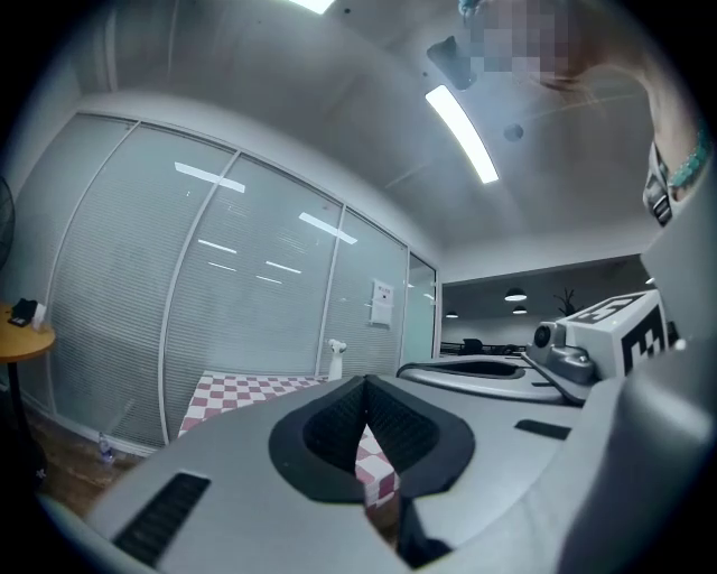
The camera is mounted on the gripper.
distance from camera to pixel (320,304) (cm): 134.2
